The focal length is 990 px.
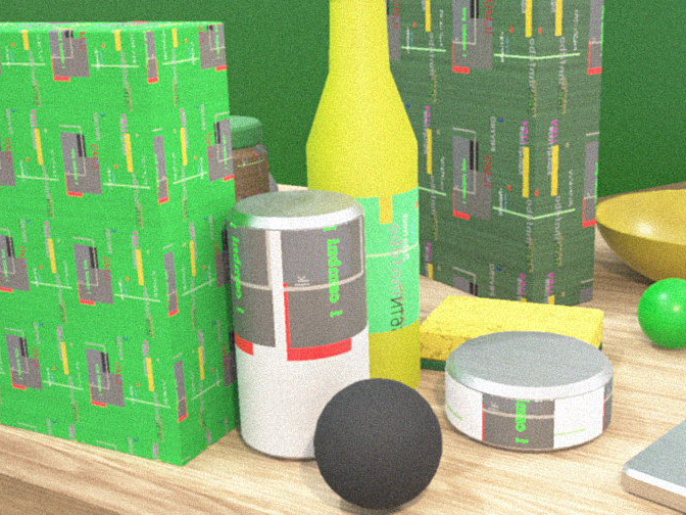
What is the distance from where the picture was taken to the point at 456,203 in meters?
0.706

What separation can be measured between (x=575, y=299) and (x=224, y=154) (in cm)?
30.5

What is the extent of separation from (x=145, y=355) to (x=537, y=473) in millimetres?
193

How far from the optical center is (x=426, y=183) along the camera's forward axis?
0.733 metres

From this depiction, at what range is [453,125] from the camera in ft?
2.273

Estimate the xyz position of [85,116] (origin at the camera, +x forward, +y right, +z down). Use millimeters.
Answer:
(448, -116, -63)

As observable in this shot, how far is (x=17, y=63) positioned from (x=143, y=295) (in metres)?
0.121

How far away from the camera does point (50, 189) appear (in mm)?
469

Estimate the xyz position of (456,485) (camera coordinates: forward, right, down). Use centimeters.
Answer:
(45.2, 5.2, 10.5)

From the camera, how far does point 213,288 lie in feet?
1.595

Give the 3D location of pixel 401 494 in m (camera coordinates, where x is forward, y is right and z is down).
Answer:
(0.414, 0.025, 0.099)

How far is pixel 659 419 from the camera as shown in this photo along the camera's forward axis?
0.508 metres

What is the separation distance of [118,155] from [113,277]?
59 mm

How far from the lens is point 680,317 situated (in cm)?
57.6

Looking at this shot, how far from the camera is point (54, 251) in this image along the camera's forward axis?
18.86 inches

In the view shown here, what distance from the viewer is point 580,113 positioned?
2.108 ft

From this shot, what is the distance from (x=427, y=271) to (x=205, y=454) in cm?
30.5

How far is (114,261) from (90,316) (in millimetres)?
35
